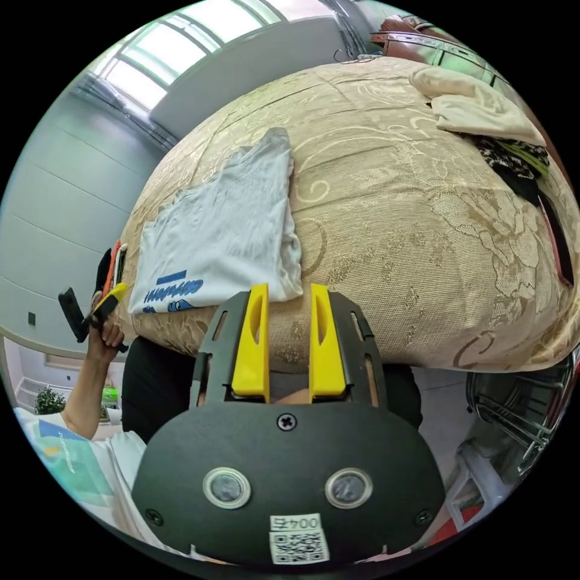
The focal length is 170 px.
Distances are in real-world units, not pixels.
The direct distance between the spot at column 207, row 275 and the spot at column 163, row 277 works out to 26.6 centimeters.
Relative to the camera, the spot at column 319, row 198 sits at a depth of 29.0 centimeters.
The spot at column 180, row 187 and the spot at column 319, row 198 are 77.4 centimeters apart.
In this image, the spot at column 210, row 177 is behind the spot at column 293, row 318 by roughly 23.8 centimeters.
Seen from the camera, the spot at column 193, row 232 lies at a depth of 44.4 centimeters.
Of the two, the spot at column 180, row 187 and the spot at column 207, row 275, the farther is the spot at column 180, row 187.
